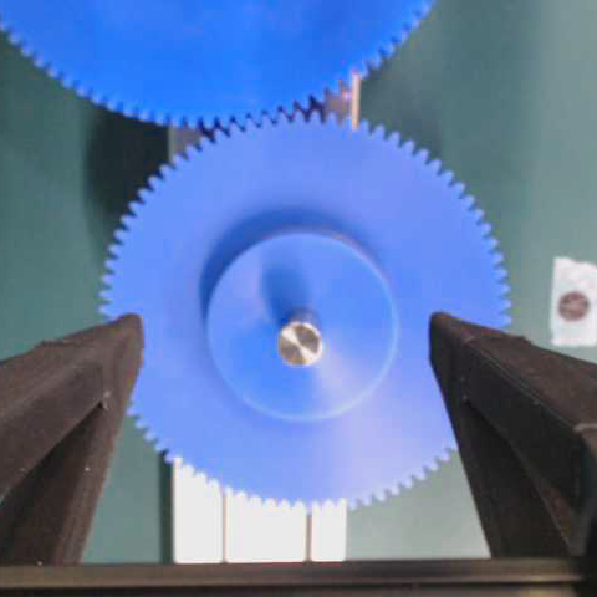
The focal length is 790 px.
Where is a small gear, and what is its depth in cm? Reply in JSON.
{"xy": [304, 323], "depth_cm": 21.2}
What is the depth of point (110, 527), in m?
0.306
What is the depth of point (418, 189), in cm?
23.0
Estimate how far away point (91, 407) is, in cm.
13.7
